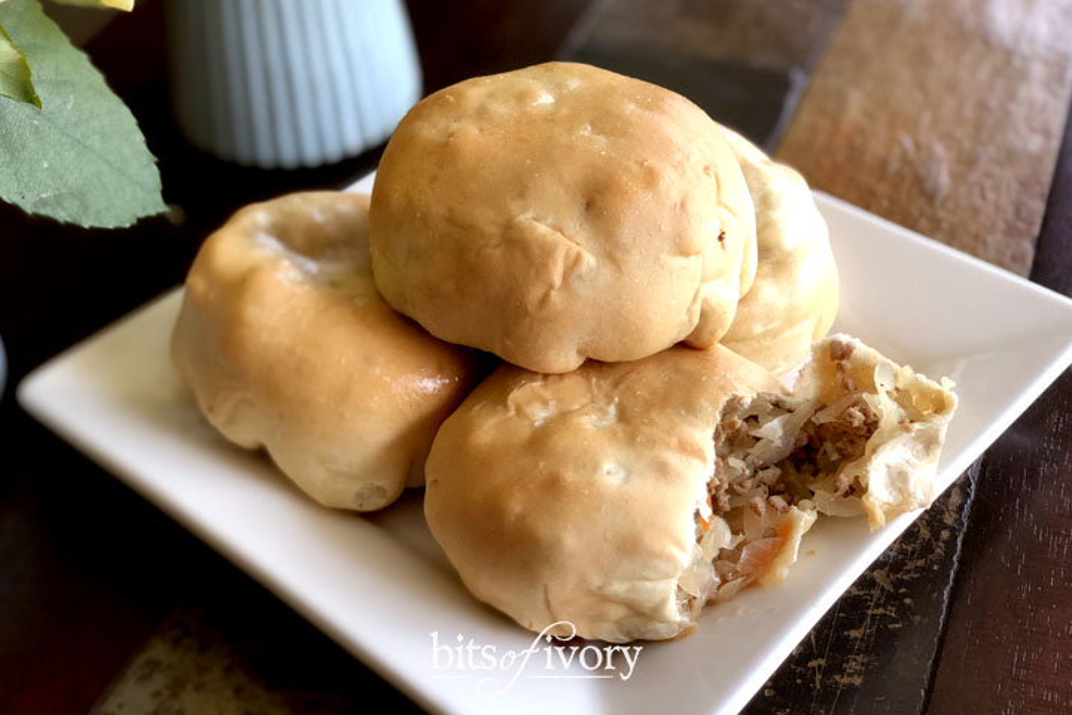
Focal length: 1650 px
The golden brown bun at (562, 218) appears at a camera distance of 39.8 cm.
Measured from the camera, the baked roll at (670, 480) is 39.1 cm away.
The camera is separated from the point at (730, 489) by 41.9 cm.
The Euclidean distance from the golden brown bun at (562, 218) to the point at (730, 489) measures 8.2 cm.
The camera is separated from the point at (824, 464) by 42.9 cm.
From the camera, the point at (197, 24) is more distant than the point at (785, 265) by 9.0 cm.
Straight-line distance, the point at (197, 24) to the baked roll at (670, 480): 24.1 cm.
